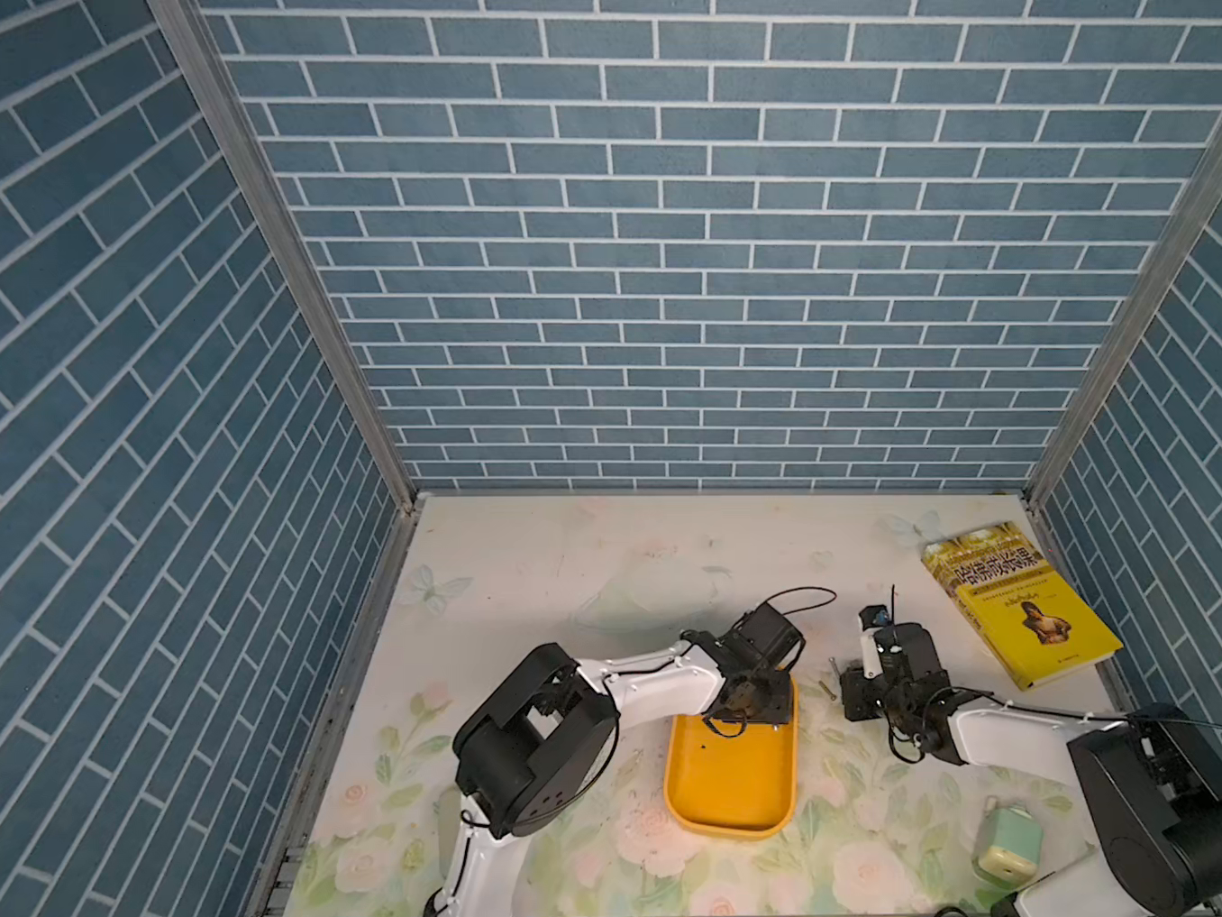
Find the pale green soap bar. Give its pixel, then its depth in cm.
(1012, 853), 76.5 cm
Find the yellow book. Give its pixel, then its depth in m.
(1041, 631), 1.011 m
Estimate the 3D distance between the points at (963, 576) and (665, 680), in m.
0.662
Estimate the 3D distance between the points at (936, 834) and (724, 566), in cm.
51.1
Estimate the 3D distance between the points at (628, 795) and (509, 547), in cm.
49.0
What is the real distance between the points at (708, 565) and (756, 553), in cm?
8.6
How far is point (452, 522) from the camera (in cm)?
119.0
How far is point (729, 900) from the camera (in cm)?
80.1
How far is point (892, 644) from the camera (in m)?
0.761
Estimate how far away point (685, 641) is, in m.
0.704
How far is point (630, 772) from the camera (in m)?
0.900
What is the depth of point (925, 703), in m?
0.748
